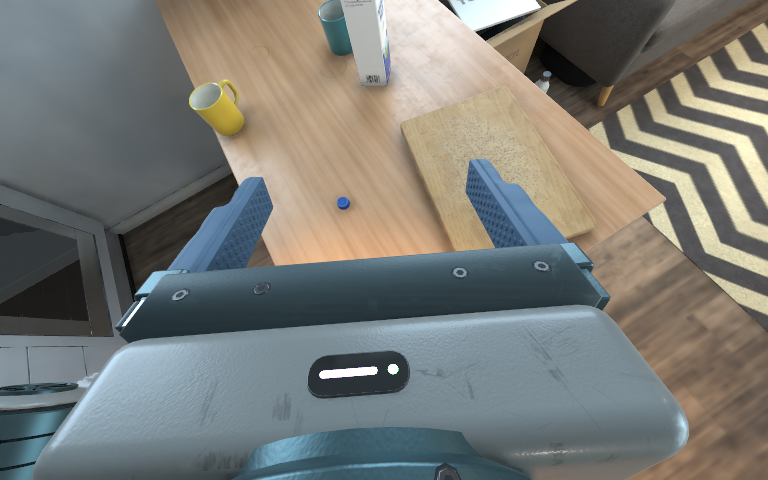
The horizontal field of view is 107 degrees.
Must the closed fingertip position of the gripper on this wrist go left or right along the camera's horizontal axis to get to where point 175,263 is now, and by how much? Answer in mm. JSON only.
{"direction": "left", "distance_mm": 65}

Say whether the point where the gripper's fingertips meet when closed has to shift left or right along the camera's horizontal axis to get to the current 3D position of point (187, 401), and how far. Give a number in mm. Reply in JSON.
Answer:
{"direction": "left", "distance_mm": 26}

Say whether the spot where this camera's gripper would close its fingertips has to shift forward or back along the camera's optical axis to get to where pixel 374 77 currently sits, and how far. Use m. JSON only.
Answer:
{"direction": "forward", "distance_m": 0.521}

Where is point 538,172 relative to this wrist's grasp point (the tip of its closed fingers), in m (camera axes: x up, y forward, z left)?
(0.098, 0.390, -0.305)

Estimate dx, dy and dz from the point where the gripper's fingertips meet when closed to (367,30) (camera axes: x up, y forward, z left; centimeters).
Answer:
(39.1, 41.7, 2.4)

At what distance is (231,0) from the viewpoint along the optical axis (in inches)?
35.57

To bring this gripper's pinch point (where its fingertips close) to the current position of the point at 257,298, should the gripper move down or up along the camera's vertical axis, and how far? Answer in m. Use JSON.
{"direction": "down", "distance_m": 0.046}

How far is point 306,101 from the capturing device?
0.719 meters

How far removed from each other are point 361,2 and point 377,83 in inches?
7.02

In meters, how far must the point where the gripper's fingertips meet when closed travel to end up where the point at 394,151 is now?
0.503

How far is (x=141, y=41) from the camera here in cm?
110.8

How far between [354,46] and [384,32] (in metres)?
0.071

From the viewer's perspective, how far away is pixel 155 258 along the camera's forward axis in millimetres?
1678

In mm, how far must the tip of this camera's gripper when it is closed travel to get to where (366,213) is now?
434

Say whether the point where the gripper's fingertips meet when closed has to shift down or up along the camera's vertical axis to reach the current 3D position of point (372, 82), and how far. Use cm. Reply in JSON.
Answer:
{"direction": "up", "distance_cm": 35.1}

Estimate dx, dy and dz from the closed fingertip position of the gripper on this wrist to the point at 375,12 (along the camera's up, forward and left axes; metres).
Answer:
(0.401, 0.384, 0.007)

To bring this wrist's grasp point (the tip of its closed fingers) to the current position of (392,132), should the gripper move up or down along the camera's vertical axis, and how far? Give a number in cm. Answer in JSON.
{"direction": "up", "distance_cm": 21.3}

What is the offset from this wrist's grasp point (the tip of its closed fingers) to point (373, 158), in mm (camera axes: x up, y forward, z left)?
(149, 476, 14)

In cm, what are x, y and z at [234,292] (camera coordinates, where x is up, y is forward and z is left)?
(-1.3, 7.3, 3.8)

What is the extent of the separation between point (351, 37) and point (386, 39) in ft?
0.291
